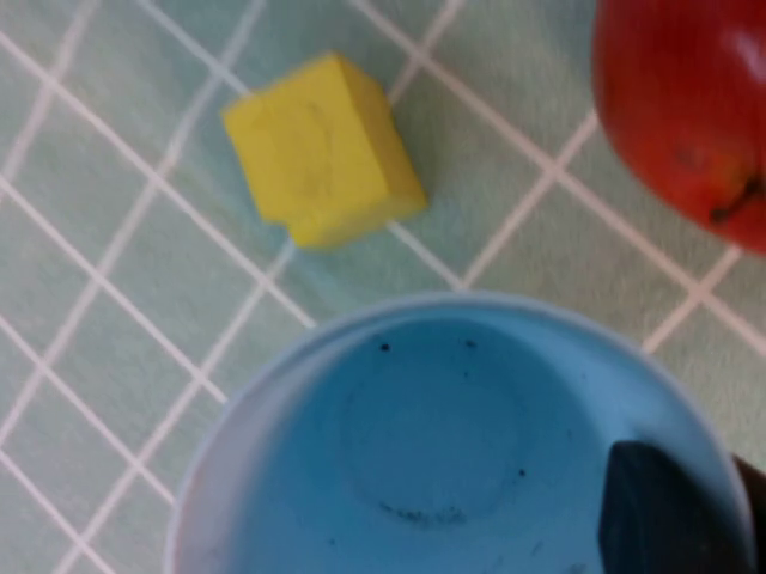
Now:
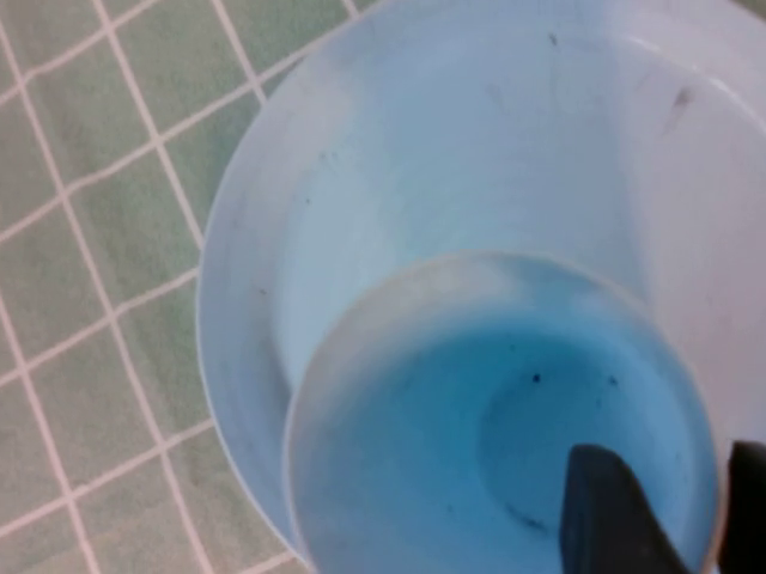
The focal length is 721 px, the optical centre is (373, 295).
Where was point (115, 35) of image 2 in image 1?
out of view
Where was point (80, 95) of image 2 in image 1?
out of view
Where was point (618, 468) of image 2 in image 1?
on the gripper
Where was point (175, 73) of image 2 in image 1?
out of view
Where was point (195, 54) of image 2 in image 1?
out of view
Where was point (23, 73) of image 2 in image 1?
out of view
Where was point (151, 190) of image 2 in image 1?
out of view
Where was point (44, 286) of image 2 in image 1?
out of view
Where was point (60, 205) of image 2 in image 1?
out of view
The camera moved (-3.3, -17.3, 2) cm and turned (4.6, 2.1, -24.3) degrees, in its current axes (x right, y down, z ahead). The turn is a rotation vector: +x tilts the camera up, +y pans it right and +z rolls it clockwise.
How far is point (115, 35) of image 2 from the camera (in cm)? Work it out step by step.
Same point in image 1: out of view, so can't triangulate
Depth by eye ≈ 27.2 cm
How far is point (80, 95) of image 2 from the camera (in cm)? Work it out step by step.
Same point in image 1: out of view, so can't triangulate
Depth by eye ≈ 27.4 cm
